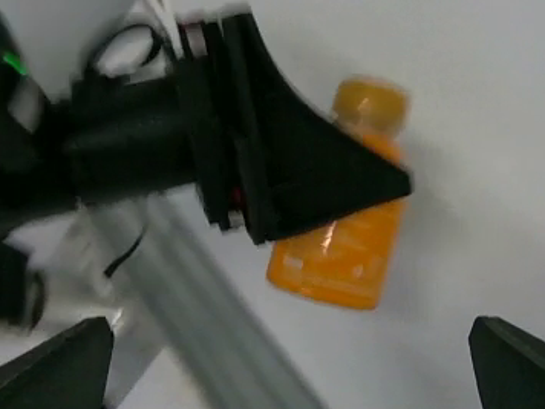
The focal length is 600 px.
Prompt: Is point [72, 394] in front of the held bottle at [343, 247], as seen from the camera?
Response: yes

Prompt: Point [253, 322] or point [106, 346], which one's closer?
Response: point [106, 346]

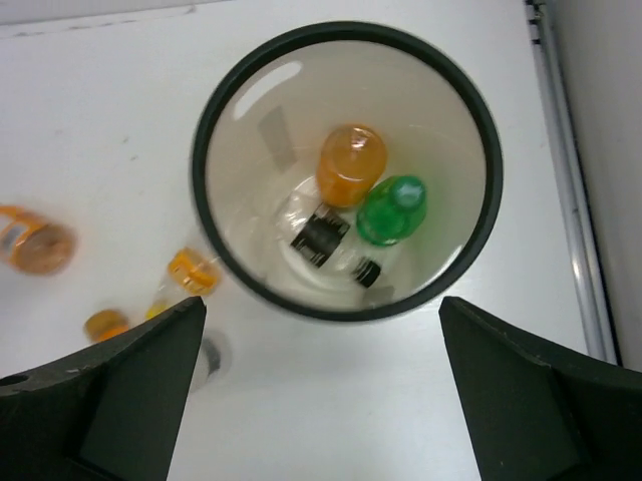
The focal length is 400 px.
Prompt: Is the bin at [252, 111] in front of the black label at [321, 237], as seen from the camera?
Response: yes

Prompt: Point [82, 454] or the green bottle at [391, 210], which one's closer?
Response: point [82, 454]

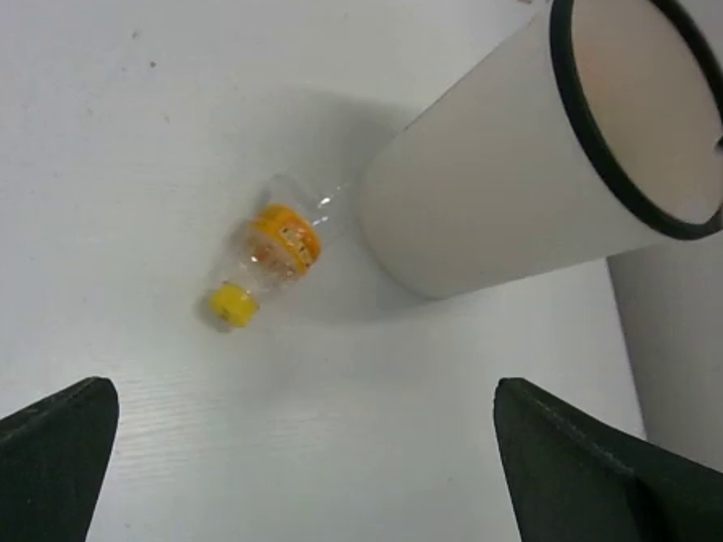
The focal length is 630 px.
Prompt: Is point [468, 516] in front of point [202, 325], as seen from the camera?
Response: no

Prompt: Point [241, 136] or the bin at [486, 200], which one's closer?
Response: the bin at [486, 200]

